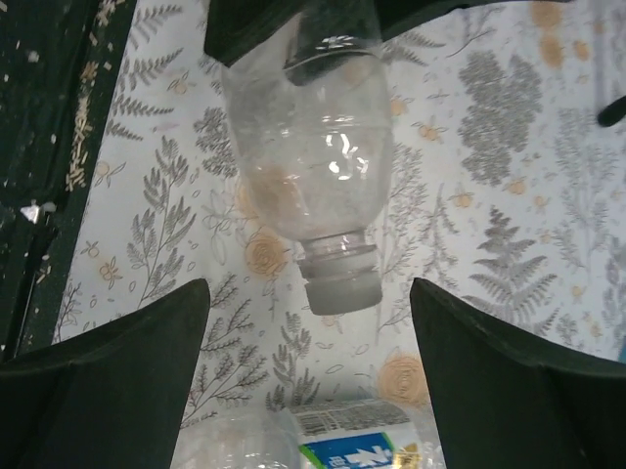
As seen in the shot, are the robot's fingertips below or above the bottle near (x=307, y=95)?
below
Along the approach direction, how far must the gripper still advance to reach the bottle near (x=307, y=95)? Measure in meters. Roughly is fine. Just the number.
0.04
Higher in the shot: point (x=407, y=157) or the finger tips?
point (x=407, y=157)
